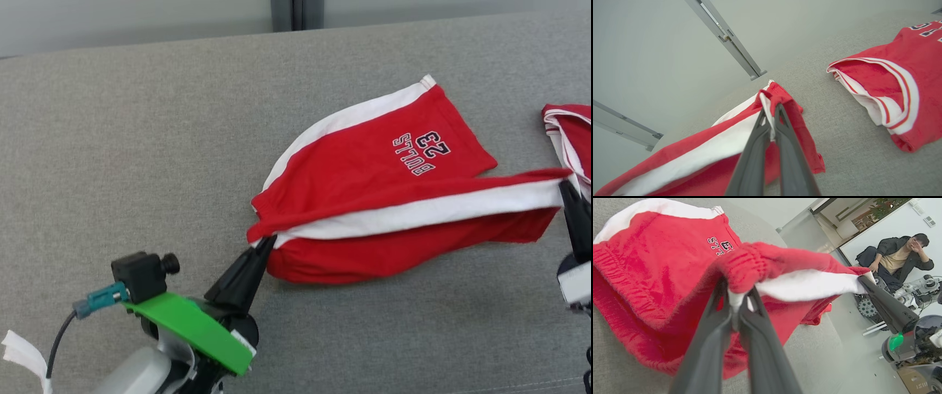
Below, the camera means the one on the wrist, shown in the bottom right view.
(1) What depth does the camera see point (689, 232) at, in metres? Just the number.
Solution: 0.288
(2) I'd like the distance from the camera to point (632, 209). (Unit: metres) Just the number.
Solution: 0.212
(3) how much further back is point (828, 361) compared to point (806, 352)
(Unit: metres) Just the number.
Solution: 0.070
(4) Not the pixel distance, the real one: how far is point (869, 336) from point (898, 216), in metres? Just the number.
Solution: 1.895
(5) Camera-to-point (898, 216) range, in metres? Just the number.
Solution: 3.396
